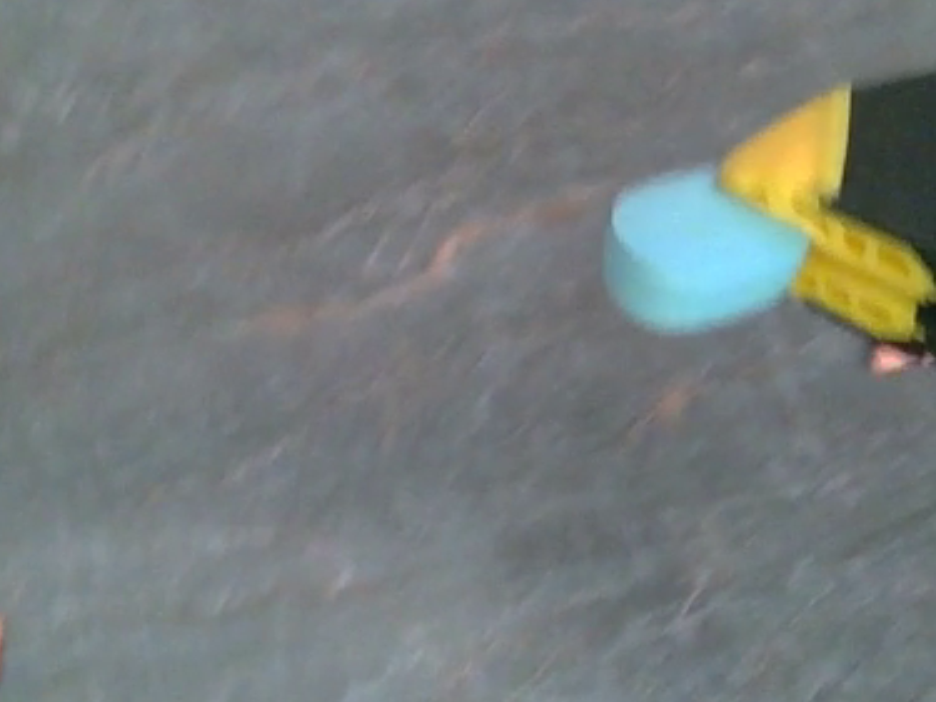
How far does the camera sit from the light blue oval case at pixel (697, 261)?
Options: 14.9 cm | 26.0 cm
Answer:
26.0 cm
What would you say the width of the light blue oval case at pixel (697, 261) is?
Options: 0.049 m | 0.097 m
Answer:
0.049 m
